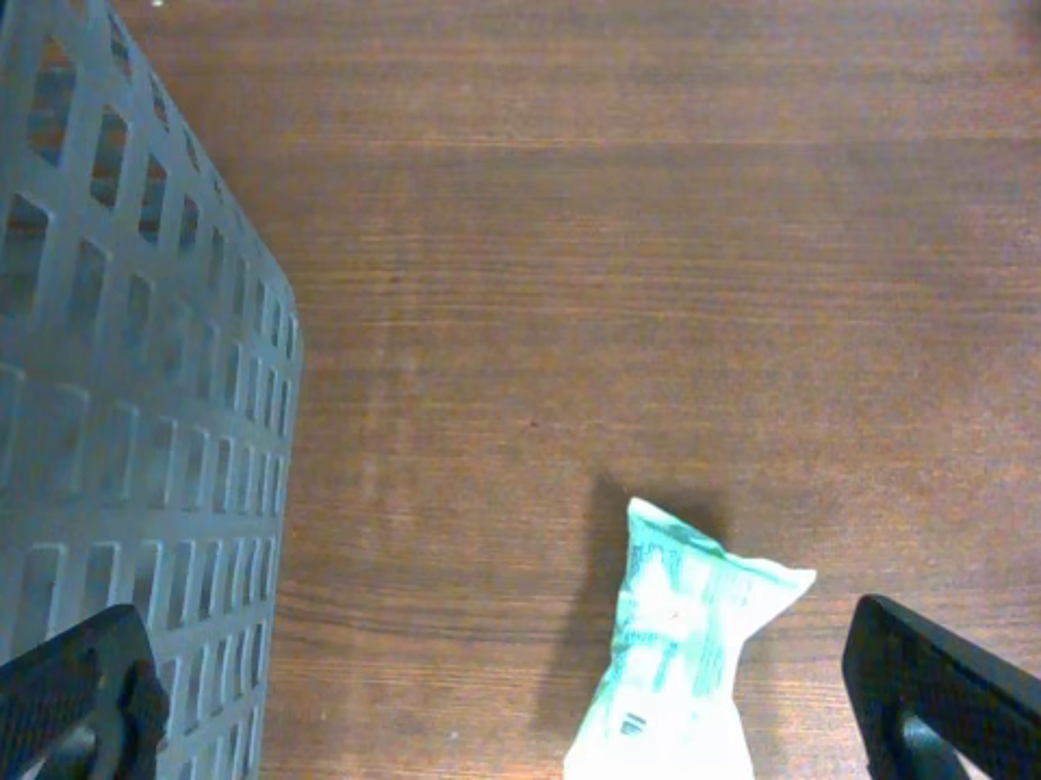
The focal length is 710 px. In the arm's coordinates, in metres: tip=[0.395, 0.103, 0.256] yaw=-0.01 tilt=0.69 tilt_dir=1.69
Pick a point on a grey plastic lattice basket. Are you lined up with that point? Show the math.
Grey plastic lattice basket: pixel (103, 423)
Going straight down, the gripper lands at: (555, 580)
Offset right in the picture ≈ -0.108 m
Offset up in the picture ≈ 0.044 m
Picture right, in the arm's axes = (cos(yaw), sin(yaw)) = (cos(-0.01), sin(-0.01)) = (1.000, -0.010)
Picture up, in the arm's axes = (-sin(yaw), cos(yaw)) = (0.010, 1.000)
Move = offset right × picture right + offset up × picture up = -0.108 × (1.000, -0.010) + 0.044 × (0.010, 1.000) = (-0.108, 0.045) m
New position = tip + move = (0.395, 0.103) + (-0.108, 0.045) = (0.287, 0.148) m
Length of the move = √((-0.108)² + 0.045²) = 0.117 m
Lined up (within 0.02 m)? 0.117 ≥ 0.02, so no
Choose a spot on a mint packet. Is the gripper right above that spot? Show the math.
Mint packet: pixel (701, 596)
Going straight down, the gripper lands at: (555, 580)
Offset right in the picture ≈ 0.065 m
Offset up in the picture ≈ -0.005 m
Picture right, in the arm's axes = (cos(yaw), sin(yaw)) = (cos(-0.01), sin(-0.01)) = (1.000, -0.010)
Picture up, in the arm's axes = (-sin(yaw), cos(yaw)) = (0.010, 1.000)
Move = offset right × picture right + offset up × picture up = 0.065 × (1.000, -0.010) + (-0.005) × (0.010, 1.000) = (0.065, -0.006) m
New position = tip + move = (0.395, 0.103) + (0.065, -0.006) = (0.460, 0.097) m
Length of the move = √(0.065² + (-0.006)²) = 0.065 m
Lined up (within 0.02 m)? 0.065 ≥ 0.02, so no
